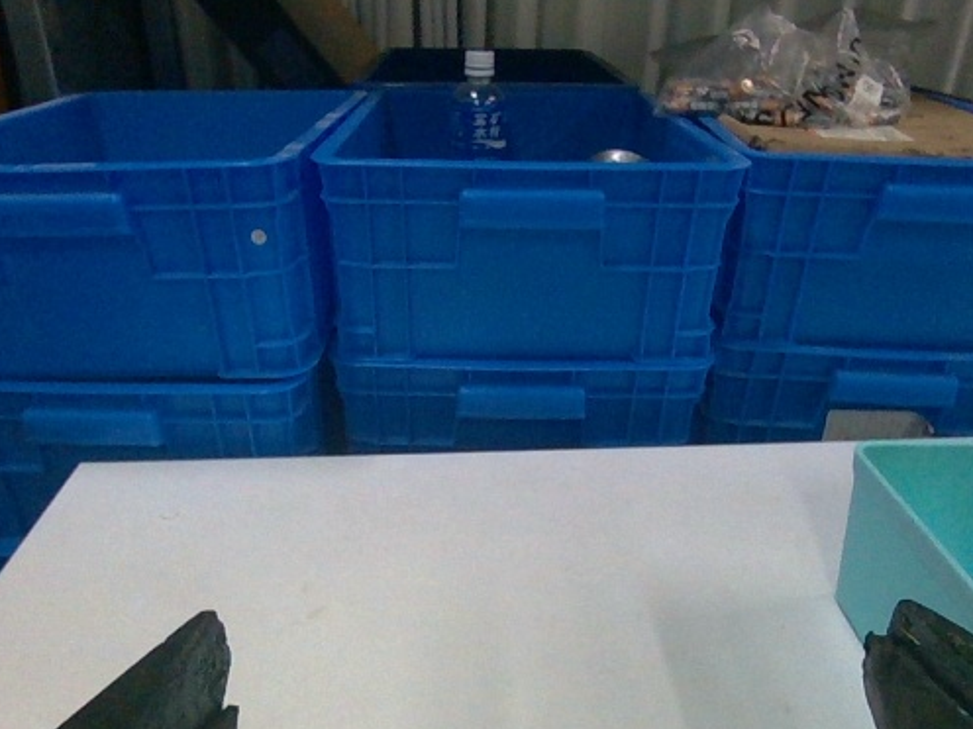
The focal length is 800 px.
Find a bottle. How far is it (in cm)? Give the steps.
Pixel: (477, 128)
Edge pixels: (454, 104), (503, 104)
Span in pixels = 503 - 454 = 49 px
Actual span ≈ 5.3 cm
Distance = focal length · actual span / span in pixels = 800 · 5.3 / 49 = 86.5 cm
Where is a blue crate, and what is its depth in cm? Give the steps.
Pixel: (546, 255)
Edge pixels: (332, 223), (724, 223)
Span in pixels = 724 - 332 = 392 px
Actual span ≈ 29.0 cm
Distance = focal length · actual span / span in pixels = 800 · 29.0 / 392 = 59.2 cm
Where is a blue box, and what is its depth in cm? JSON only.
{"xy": [952, 512], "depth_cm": 45.0}
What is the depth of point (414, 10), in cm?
181.8
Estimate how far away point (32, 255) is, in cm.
54.5
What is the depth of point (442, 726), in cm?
39.3
